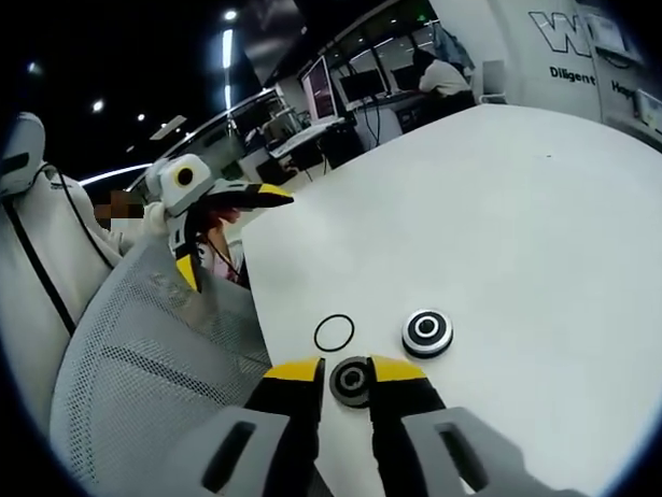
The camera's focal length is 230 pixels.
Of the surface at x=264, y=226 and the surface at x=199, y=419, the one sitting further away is the surface at x=264, y=226.
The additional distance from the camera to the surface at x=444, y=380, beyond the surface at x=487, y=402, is 32 millimeters.
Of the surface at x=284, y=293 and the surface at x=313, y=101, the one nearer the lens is the surface at x=284, y=293.
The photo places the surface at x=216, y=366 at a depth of 193 millimeters.
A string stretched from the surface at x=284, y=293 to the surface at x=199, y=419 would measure 198 millimeters.
